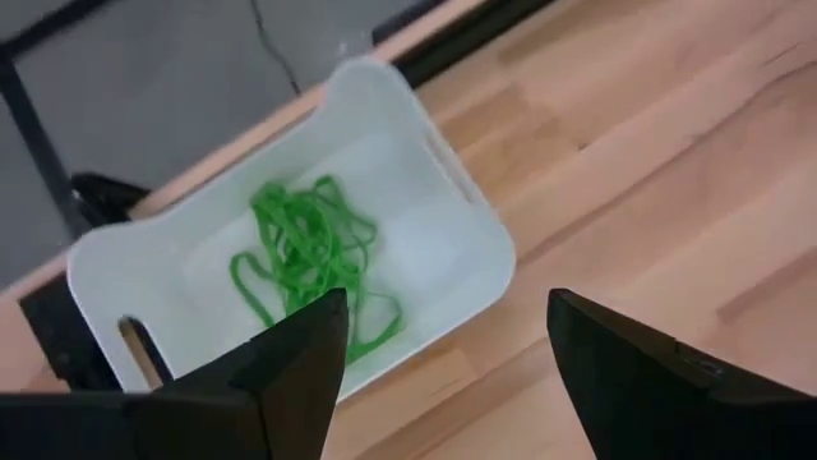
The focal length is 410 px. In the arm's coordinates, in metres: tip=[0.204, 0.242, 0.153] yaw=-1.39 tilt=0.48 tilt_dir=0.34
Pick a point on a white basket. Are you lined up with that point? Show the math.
White basket: at (148, 275)
Where the gripper would land: (449, 295)
Offset right in the image ≈ -0.186 m
Offset up in the image ≈ 0.014 m
Image right, in the arm's axes = (cos(yaw), sin(yaw)) = (cos(-1.39), sin(-1.39)) = (0.180, -0.984)
Image up, in the arm's axes = (-sin(yaw), cos(yaw)) = (0.984, 0.180)
Move = offset right * image right + offset up * image up = -0.186 * (0.180, -0.984) + 0.014 * (0.984, 0.180) = (-0.020, 0.186) m
Target = tip + move = (0.204, 0.242) + (-0.020, 0.186) = (0.184, 0.428) m
Length of the move = sqrt((-0.020)^2 + 0.186^2) = 0.187 m
Lined up (within 0.02 m)? 0.187 >= 0.02, so no
